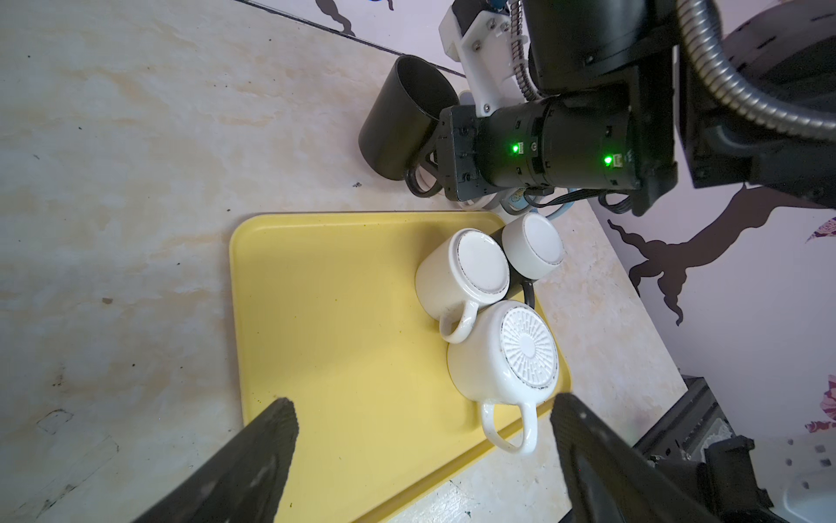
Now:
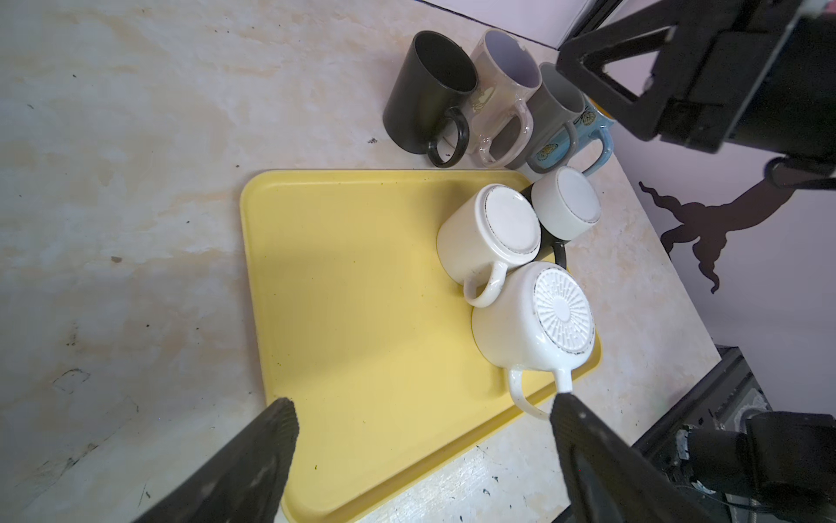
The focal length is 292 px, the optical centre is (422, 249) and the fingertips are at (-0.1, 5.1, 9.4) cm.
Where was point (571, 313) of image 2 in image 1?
[536, 349]
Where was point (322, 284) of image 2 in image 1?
[305, 322]
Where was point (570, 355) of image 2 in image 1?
[535, 390]
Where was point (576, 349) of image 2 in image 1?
[540, 384]
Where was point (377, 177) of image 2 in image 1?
[360, 219]
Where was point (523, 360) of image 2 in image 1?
[494, 395]
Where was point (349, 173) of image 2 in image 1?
[334, 216]
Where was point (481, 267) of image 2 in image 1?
[455, 305]
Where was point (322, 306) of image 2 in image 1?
[304, 342]
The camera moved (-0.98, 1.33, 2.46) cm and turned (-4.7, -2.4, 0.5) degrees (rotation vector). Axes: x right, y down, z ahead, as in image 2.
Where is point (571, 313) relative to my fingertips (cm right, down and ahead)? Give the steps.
Match in image 1: (536, 349)
Lens distortion: small
Corrected for the turn = (536, 349) rotated by (4.7, 2.4, -0.5) degrees = (548, 323)
Disparity in x = 548 - 571 = -23 px
Pixels from centre = 548 - 422 = 126 px
Depth = (focal length * move right - pixels from centre * move ahead) / disparity = (292 * (-0.98) - 126 * 2.46) / (-23) = (-286.16 - 309.96) / (-23) = -596.12 / (-23) = 25.9 cm
Right of the camera: about 13.2 cm
Down from the camera: about 5.3 cm
Offset = (right, down, depth) - fingertips = (13.2, 5.3, 25.9) - (-0.1, 5.1, 9.4) = (13.3, 0.2, 16.5) cm
Between the fingers? no
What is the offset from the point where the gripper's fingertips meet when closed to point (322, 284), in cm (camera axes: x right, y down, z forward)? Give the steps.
Match in image 1: (305, 322)
Lens distortion: small, but non-square pixels can throw off triangulation
Depth by eye: about 26.2 cm
Right of the camera = (x - centre x) * depth / focal length = (322 - 422) * 26.2 / 292 = -9.0 cm
Down from the camera = (y - centre y) * depth / focal length = (284 - 249) * 26.2 / 292 = 3.1 cm
Offset = (right, down, depth) - fingertips = (-9.0, 3.1, 26.2) - (-0.1, 5.1, 9.4) = (-8.9, -2.0, 16.8) cm
Between the fingers? no
